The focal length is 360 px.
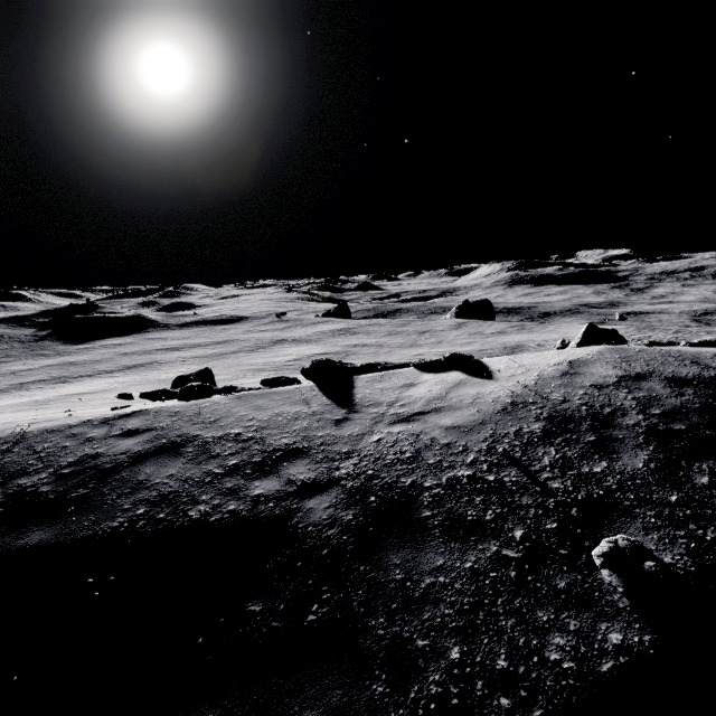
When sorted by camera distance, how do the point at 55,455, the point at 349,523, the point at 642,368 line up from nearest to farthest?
the point at 349,523 < the point at 55,455 < the point at 642,368

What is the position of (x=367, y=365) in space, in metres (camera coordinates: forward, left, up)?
(10.17, -0.27, -0.21)

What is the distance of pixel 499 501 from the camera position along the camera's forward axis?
4191 mm

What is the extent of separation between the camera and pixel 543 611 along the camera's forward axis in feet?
10.00

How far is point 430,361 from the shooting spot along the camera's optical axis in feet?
30.5

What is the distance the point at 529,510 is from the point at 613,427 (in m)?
2.22

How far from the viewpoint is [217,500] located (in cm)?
482

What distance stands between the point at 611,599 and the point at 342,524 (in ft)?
8.59

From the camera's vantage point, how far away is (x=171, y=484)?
5.21 m

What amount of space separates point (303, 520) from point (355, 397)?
3.71 metres

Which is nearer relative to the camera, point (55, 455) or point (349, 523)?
point (349, 523)

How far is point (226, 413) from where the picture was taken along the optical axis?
7410 millimetres

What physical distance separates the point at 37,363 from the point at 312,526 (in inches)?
3518

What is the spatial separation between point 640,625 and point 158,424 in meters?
7.53

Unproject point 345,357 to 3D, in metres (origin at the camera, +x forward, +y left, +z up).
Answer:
(55.66, 2.00, 0.09)

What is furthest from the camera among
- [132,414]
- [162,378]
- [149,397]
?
[162,378]

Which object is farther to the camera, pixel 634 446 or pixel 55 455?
pixel 55 455

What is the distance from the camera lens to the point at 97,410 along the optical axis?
9.89 meters

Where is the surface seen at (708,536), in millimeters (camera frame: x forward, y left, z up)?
(3439, -3370, -1714)

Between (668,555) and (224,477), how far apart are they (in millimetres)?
5228

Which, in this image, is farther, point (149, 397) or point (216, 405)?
point (149, 397)

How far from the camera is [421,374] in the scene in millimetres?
9094

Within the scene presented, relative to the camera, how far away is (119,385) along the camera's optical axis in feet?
148
